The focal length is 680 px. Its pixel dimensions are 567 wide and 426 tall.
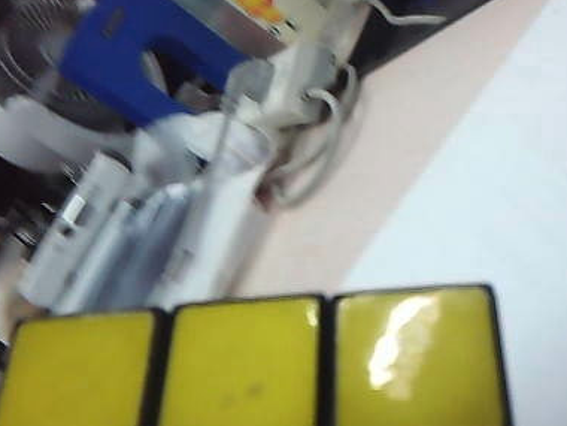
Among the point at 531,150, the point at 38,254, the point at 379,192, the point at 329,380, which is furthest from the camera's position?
the point at 38,254

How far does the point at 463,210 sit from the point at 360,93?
0.231 meters

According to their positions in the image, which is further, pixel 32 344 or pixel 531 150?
pixel 531 150

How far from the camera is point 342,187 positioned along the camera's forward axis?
0.454 m

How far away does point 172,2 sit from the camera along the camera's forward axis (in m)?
0.790

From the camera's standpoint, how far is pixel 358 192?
0.427 meters

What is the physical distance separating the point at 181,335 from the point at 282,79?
1.595 feet

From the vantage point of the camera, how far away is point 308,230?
0.470 m

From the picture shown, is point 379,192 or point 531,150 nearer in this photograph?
point 531,150

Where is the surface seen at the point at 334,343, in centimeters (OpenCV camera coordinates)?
(0.6, 1.4, 7.3)

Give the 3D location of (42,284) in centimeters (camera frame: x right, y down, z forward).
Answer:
(-24.0, 7.3, 71.2)

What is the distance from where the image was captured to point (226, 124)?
59.5 centimetres

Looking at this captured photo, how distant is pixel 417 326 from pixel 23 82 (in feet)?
2.900

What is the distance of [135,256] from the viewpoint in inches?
24.64

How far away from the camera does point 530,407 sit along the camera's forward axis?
0.702ft

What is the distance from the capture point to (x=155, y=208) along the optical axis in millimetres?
629

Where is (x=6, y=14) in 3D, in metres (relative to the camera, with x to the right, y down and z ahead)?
(-0.340, -0.245, 0.902)

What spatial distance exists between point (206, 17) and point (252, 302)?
30.94 inches

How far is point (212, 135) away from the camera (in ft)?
2.166

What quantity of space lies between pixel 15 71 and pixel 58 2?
126mm

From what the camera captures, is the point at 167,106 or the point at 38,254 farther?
the point at 167,106

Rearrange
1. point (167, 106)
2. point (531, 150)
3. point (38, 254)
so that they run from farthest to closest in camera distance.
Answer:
point (167, 106), point (38, 254), point (531, 150)

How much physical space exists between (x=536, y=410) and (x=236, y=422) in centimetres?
17.1
